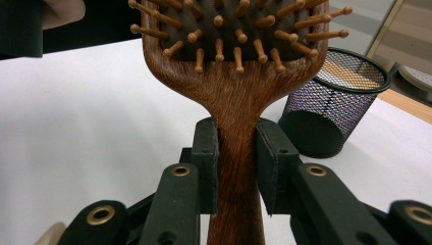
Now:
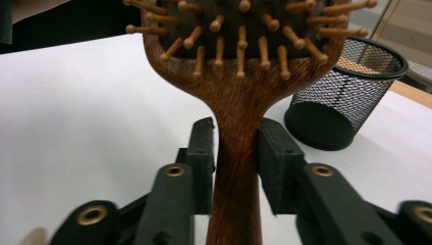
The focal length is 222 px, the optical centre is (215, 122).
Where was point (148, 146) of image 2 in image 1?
[146, 151]
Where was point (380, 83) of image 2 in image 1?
[363, 97]
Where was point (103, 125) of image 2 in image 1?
[104, 129]
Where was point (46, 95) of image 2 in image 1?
[51, 100]
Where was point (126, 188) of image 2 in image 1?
[125, 190]
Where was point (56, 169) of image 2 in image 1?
[60, 172]
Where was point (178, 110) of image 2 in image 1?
[176, 117]
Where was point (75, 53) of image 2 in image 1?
[80, 59]
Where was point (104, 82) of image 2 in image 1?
[106, 87]
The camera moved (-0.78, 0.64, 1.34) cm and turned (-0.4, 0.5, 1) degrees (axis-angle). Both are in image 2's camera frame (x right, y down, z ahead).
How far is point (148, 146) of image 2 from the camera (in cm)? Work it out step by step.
Match in image 1: (146, 151)
Lens distortion: small
Without the rotation = (146, 151) rotated by (0.4, -0.5, -1) degrees = (144, 151)
Disparity in y = 151 - 146 = 5 px, too small to triangulate
Depth by eye ≈ 23.8 cm
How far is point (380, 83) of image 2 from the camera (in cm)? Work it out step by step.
Match in image 1: (363, 97)
Lens distortion: small
Without the rotation = (363, 97) rotated by (0.4, -0.5, -1) degrees = (360, 93)
Disparity in x = 360 - 380 = -20 px
Pixels from centre = 360 - 215 = 145 px
Depth = (focal length * move right - pixels from centre * move ahead) / disparity = (222 * (-0.78) - 145 * 1.34) / (-20) = (-173.16 - 194.3) / (-20) = -367.46 / (-20) = 18.4 cm
